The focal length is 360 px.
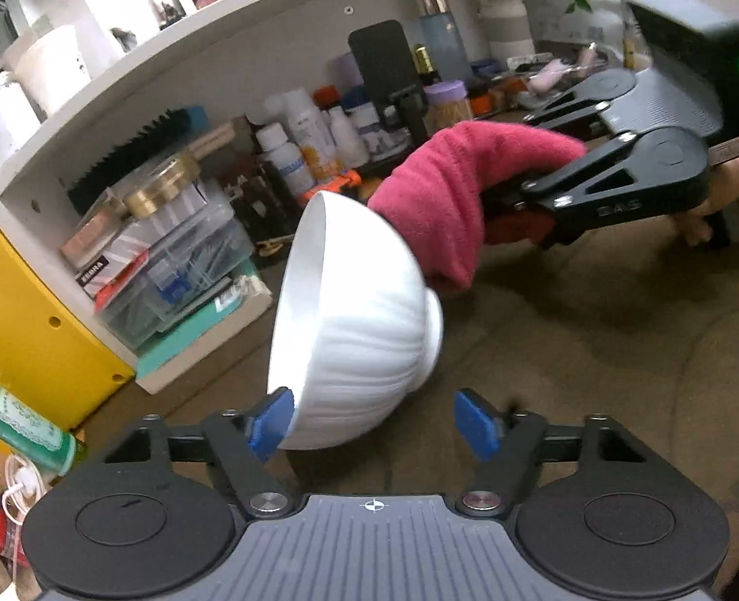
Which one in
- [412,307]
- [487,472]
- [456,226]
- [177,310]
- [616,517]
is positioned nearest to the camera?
[616,517]

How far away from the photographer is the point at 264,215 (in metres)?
0.34

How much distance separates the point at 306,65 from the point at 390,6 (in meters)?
0.16

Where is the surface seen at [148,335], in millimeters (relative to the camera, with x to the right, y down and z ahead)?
(-206, 31, 290)

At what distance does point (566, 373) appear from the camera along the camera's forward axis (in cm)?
16.9

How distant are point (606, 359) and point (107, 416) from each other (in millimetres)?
418

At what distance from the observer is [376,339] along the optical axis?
12.0 cm

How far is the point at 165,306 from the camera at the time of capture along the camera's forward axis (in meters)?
0.28

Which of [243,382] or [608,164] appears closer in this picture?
[608,164]

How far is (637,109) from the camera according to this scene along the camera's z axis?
0.447 feet

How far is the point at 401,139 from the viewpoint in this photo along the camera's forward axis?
37.3 centimetres

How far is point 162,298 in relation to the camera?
0.915 feet

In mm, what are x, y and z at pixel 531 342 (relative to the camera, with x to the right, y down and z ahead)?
(92, 23, 191)

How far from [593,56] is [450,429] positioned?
0.54 meters

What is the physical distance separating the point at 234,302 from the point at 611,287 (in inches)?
11.09

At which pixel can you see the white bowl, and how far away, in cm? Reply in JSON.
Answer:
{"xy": [354, 331], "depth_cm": 11.5}

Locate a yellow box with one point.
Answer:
(35, 321)

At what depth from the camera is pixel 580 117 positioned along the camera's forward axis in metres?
0.17

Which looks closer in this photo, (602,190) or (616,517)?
(616,517)
